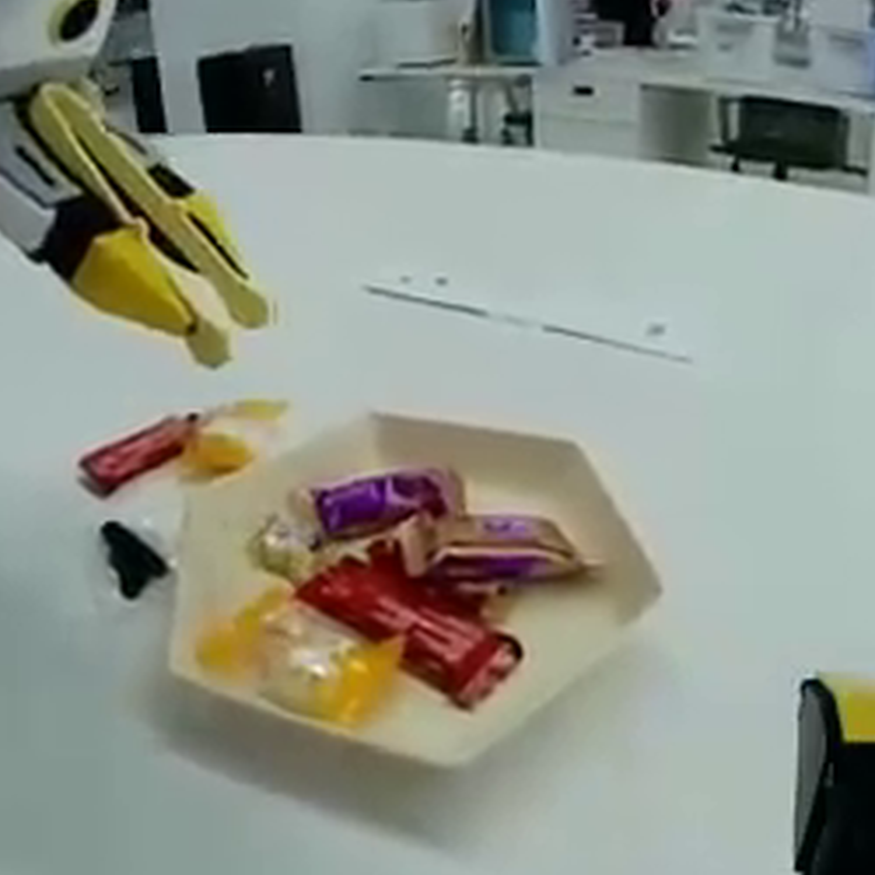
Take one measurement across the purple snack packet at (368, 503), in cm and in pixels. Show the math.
Physical span ≈ 7.2 cm
Edge pixels: (315, 516), (458, 483)
Span in pixels = √((458 - 315)² + (516 - 483)²) = 147 px
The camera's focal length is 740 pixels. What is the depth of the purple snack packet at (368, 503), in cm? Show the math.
Distance from the camera = focal length × physical span / span in pixels = 740 × 7.2 / 147 = 36.2 cm
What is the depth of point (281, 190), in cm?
102.7
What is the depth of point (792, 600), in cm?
28.7
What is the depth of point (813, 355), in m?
0.482
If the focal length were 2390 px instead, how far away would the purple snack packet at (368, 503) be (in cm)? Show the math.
Distance from the camera = focal length × physical span / span in pixels = 2390 × 7.2 / 147 = 117.1 cm
